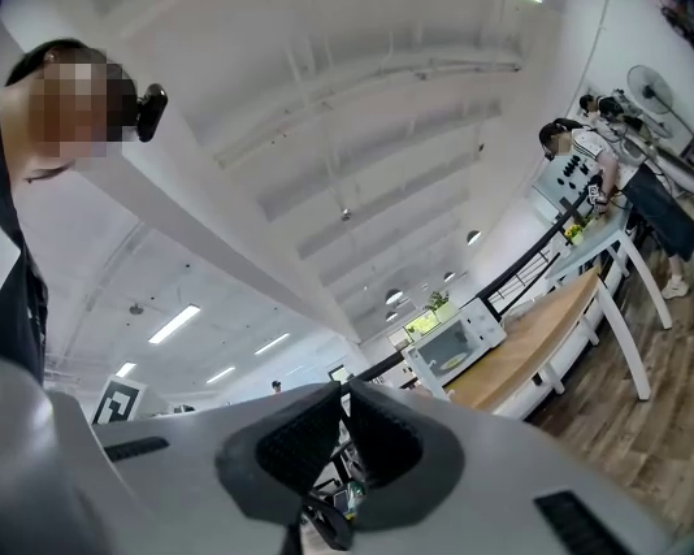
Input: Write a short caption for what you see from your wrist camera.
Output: Tilted wide-angle view of a bright workspace with tables
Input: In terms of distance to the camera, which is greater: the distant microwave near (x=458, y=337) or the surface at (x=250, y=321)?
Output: the surface at (x=250, y=321)
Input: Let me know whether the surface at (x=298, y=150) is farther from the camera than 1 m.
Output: yes
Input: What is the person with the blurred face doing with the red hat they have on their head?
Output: There's no red hat; they're wearing a black device.
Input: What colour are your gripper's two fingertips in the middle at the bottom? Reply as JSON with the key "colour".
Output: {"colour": "black"}
